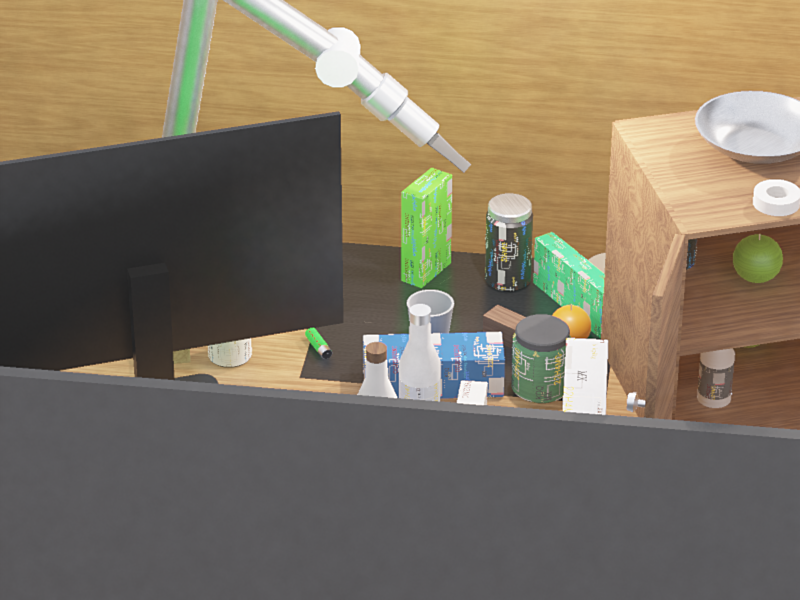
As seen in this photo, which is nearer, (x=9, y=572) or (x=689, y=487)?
(x=689, y=487)

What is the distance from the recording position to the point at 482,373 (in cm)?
398.3

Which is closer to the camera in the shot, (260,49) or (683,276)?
(683,276)

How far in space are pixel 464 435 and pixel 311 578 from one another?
1.125 feet

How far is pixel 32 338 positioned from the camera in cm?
381.4

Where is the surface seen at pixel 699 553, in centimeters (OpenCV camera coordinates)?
(40.3, 34.1, 358.6)

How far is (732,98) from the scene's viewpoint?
3880 mm

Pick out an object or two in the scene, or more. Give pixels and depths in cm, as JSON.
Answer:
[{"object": "battery", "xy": [318, 343], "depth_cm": 409.6}, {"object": "monitor", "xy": [170, 245], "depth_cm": 379.5}]

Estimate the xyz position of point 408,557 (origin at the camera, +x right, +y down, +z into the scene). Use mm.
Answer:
(12, 354, 3657)

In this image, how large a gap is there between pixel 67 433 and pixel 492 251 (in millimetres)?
881

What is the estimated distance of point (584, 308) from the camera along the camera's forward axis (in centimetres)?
414.9

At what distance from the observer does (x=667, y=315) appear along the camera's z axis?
3.59m

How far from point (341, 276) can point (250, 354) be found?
25.4cm

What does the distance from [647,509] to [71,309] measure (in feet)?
2.89

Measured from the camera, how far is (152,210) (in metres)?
3.75

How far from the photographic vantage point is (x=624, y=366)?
4.00 metres

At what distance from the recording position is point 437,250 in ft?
13.96
